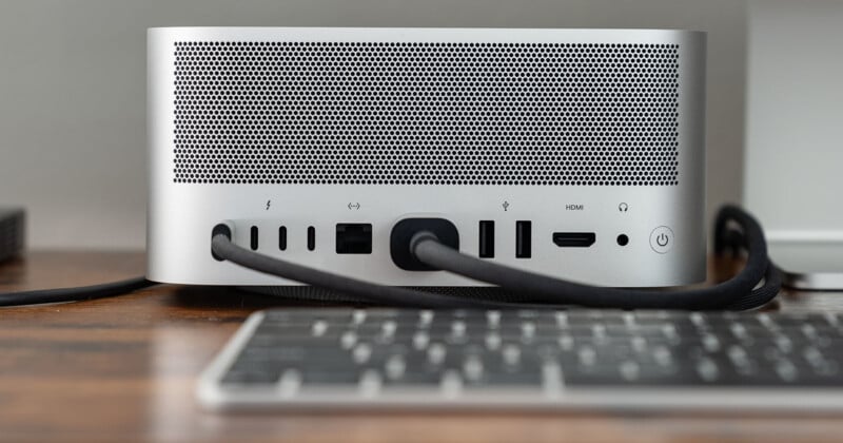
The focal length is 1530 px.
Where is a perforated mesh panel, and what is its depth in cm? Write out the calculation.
Location: (423, 114)
Endpoints: (178, 110), (675, 114)
Span in pixels = √((675 − 178)² + (114 − 110)²) = 497 px
Physical span ≈ 17.6 cm
Depth = focal length × physical span / span in pixels = 1530 × 17.6 / 497 = 54.2 cm
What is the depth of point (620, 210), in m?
0.54
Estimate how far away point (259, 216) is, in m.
0.54
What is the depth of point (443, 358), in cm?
41.5
